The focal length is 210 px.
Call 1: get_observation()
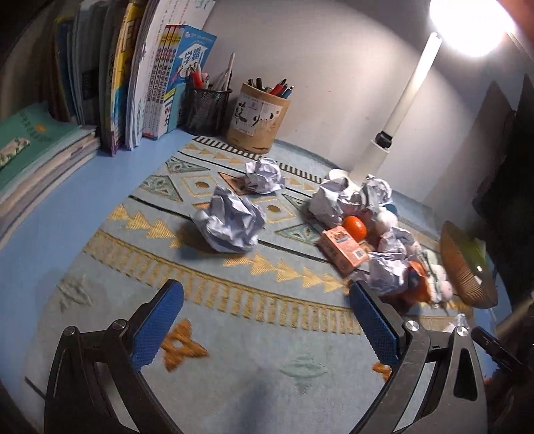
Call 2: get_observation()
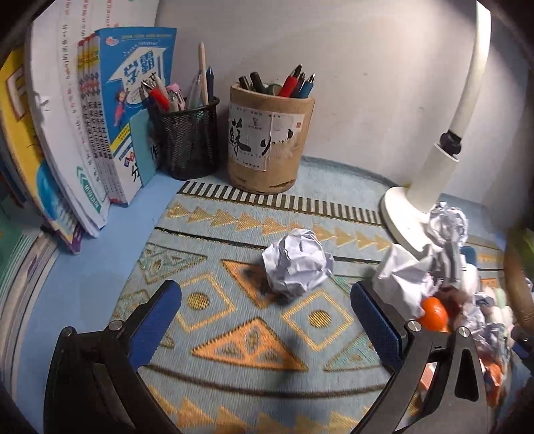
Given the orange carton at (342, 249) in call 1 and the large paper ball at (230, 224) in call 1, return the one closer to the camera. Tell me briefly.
The large paper ball is closer.
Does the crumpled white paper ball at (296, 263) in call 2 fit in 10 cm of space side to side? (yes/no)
Yes.
